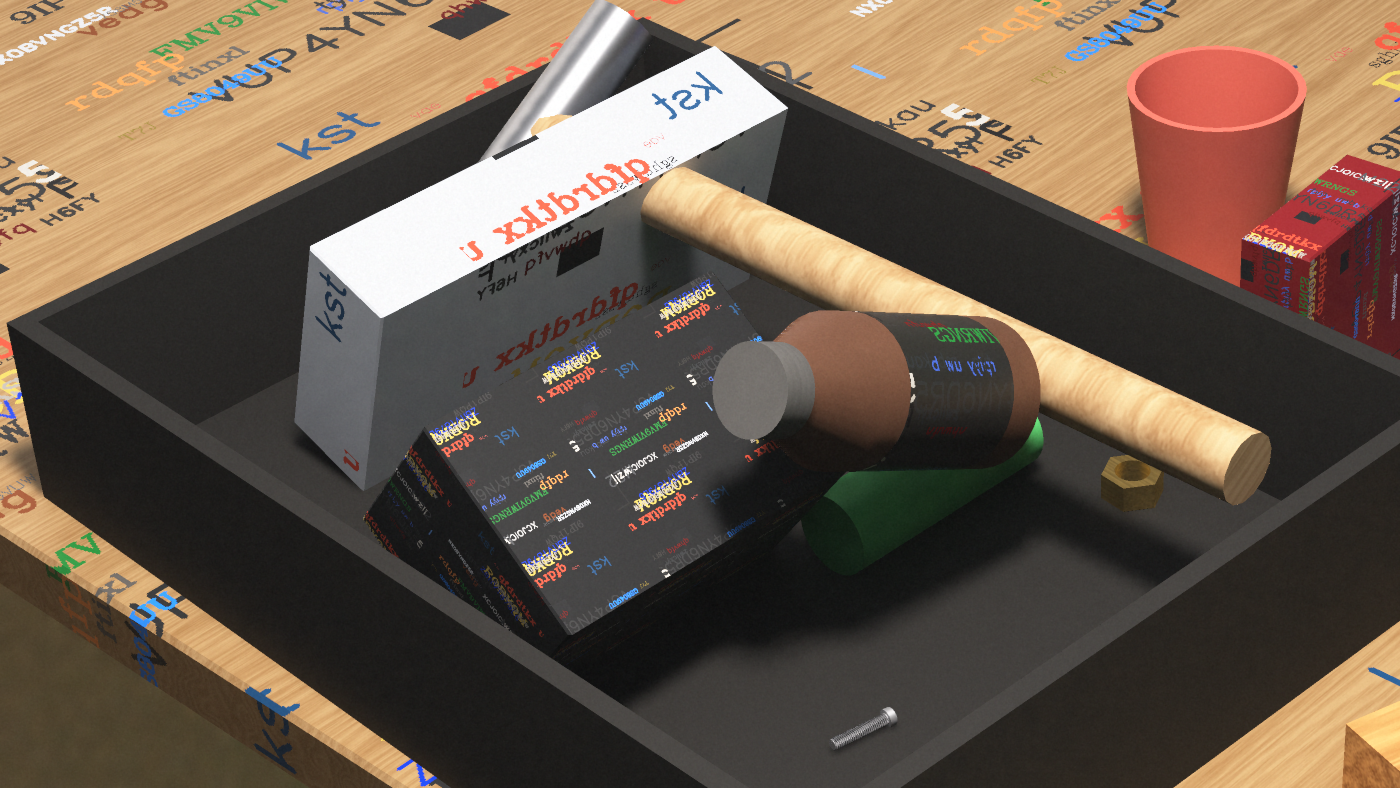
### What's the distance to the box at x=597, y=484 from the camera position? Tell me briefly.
Roughly 40.7 inches from the viewpoint.

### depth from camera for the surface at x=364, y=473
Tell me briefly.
The depth is 46.0 inches.

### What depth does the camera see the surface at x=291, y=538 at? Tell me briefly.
Somewhere near 41.4 inches.

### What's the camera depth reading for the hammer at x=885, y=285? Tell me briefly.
The hammer at x=885, y=285 sits about 43.8 inches away.

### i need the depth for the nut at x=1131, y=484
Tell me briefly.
Looks like 44.6 inches.

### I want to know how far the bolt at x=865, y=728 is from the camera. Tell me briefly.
That's 41.0 inches.

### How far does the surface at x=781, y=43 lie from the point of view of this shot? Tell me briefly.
Roughly 56.8 inches.

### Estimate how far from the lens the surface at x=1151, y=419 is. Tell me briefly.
It's about 41.0 inches away.

